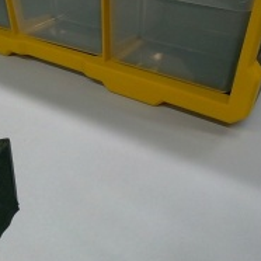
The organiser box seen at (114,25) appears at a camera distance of 0.26 m.
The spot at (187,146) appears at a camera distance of 0.23 m.
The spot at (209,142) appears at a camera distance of 0.23 m.
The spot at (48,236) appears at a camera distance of 0.17 m.
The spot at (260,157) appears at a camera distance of 0.22 m.
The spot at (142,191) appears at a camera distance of 0.19 m.
